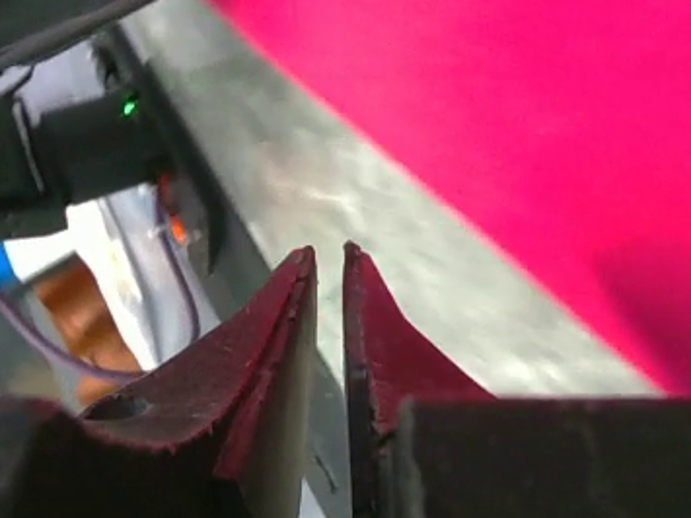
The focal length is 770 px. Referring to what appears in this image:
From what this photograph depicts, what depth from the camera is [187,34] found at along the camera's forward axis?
14.72 inches

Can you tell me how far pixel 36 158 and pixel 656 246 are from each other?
383mm

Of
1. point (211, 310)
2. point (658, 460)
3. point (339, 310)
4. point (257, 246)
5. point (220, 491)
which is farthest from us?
point (211, 310)

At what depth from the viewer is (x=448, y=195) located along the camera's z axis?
206mm

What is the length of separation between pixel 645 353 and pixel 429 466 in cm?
13.1

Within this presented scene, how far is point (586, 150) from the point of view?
0.498 feet

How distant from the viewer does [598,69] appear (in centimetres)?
14.0

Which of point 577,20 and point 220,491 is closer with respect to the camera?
point 220,491

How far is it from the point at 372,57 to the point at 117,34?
0.336 m

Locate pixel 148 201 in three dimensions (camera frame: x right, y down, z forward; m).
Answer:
(-0.153, -0.045, 0.595)

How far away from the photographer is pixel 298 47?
243 millimetres

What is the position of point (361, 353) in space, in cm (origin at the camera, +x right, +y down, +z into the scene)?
(0.2, 1.1, 9.3)

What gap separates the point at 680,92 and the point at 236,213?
0.304m

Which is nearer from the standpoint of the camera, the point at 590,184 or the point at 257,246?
the point at 590,184

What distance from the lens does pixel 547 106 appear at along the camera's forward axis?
157 millimetres

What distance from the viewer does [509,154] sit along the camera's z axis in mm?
175

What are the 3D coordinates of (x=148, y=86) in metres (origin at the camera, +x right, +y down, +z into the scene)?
(-0.122, -0.107, 0.466)

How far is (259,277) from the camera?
127 mm

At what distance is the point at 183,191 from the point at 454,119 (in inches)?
11.60

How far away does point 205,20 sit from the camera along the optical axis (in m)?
0.340

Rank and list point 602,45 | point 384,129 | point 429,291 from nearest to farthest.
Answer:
point 602,45, point 384,129, point 429,291

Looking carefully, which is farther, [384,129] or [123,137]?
[123,137]

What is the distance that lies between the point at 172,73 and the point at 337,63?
0.735ft
